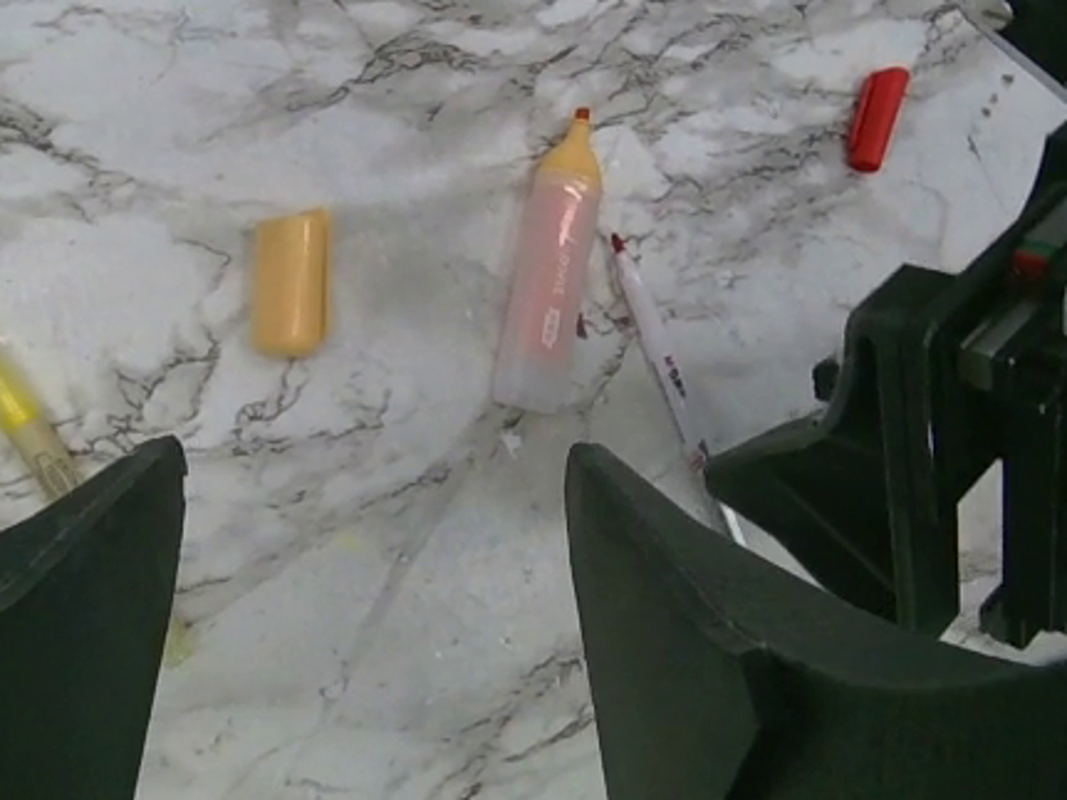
(1) With the camera turning rightward, would whatever is at the centre of the current view leave the shot earlier or later than the yellow cap at (293,310)?
(A) earlier
(B) later
Solution: (B) later
(2) Turning the camera which way, left or right, would succeed in moving the yellow cap at (293,310) toward the centre of the frame?
(A) right
(B) left
Solution: (B) left
